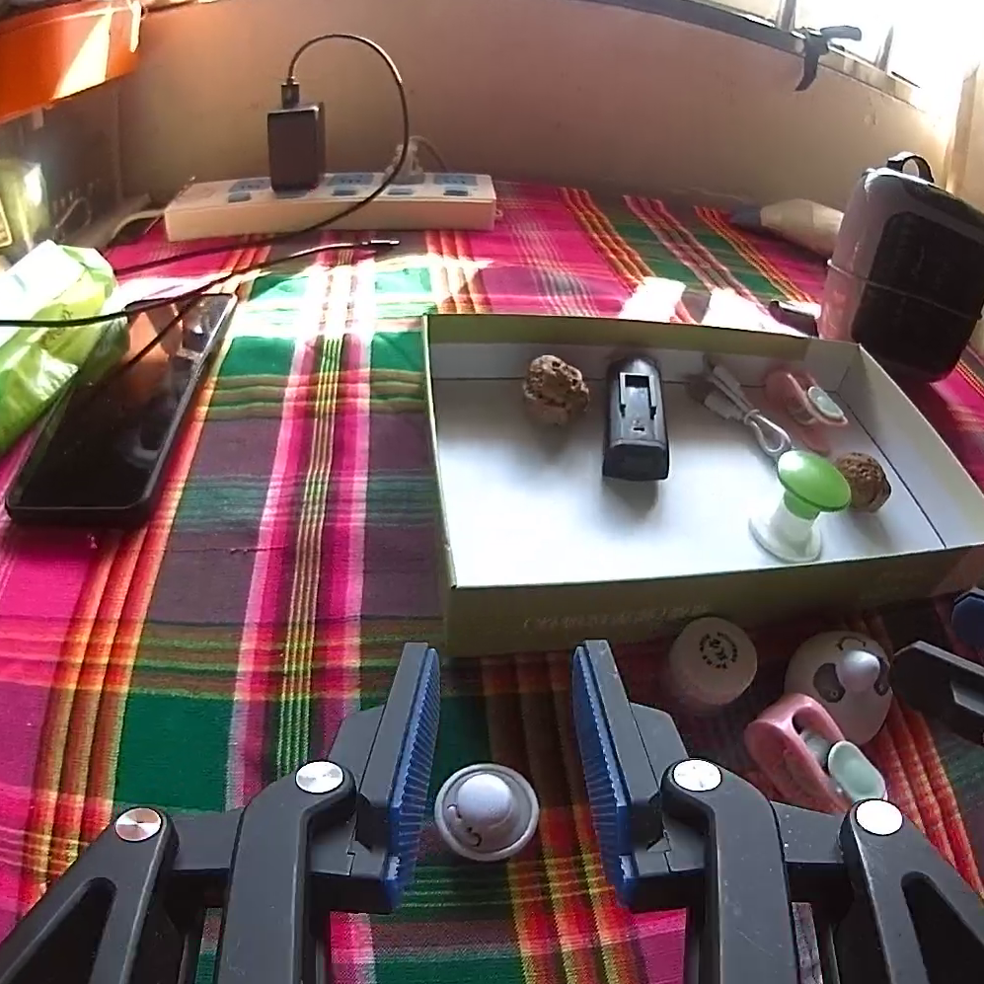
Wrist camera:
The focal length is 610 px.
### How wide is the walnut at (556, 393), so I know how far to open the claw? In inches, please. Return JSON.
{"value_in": 1.1}

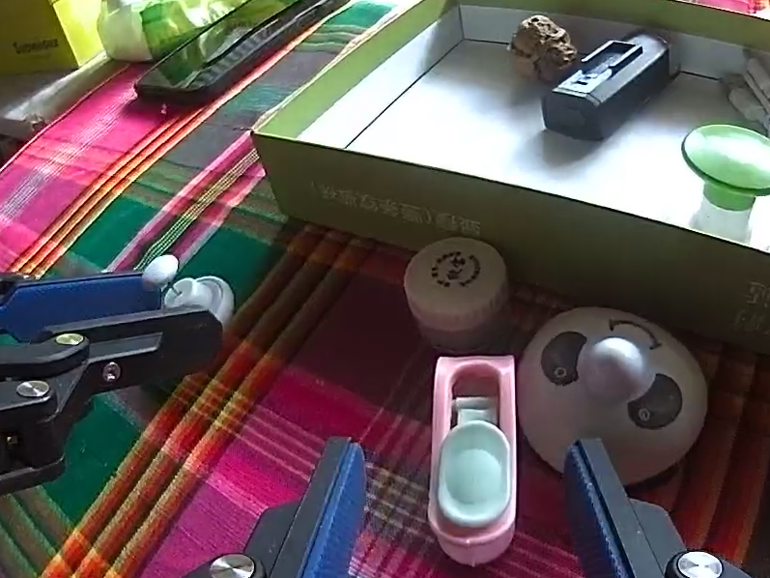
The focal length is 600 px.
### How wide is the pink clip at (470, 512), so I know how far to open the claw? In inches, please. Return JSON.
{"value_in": 0.7}

